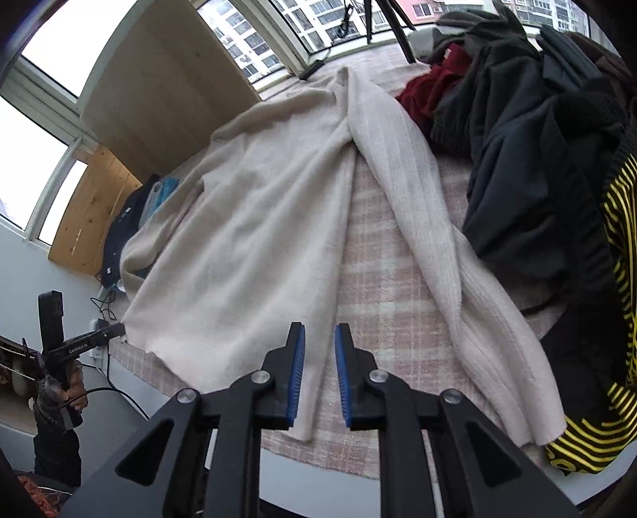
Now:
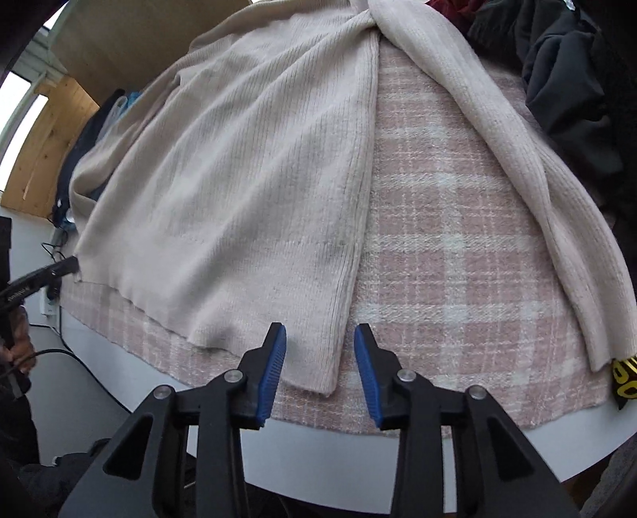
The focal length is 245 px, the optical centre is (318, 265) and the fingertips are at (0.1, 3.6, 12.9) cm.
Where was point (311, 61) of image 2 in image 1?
[300, 193]
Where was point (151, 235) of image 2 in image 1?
[189, 324]
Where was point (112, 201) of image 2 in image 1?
[154, 288]
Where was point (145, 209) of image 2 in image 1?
[183, 302]
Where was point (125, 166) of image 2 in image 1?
[164, 262]
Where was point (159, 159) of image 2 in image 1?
[195, 264]
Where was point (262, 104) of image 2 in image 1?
[265, 235]
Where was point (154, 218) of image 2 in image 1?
[191, 312]
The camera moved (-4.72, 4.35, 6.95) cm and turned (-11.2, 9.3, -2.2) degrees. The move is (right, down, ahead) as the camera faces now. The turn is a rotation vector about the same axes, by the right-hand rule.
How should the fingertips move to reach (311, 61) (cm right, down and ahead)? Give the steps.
In image 1: (300, 193)
Lens distortion: too large to triangulate
Depth by eye ≈ 14.7 cm
Right of the camera ≈ -0.6 cm
Down from the camera ≈ -16.4 cm
Offset = (right, down, depth) - fingertips = (-0.6, -16.4, 14.7) - (0.1, 3.6, 12.9) = (-0.7, -20.0, 1.8) cm
Between the fingers? no
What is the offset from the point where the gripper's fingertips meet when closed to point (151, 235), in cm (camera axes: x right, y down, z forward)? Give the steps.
In image 1: (189, 324)
Lens distortion: too large to triangulate
Depth by eye ≈ 17.3 cm
Right of the camera ≈ -14.2 cm
Down from the camera ≈ -2.5 cm
Offset = (right, down, depth) - fingertips = (-14.2, -2.5, 17.3) - (0.1, 3.6, 12.9) = (-14.3, -6.1, 4.4) cm
Between the fingers? no
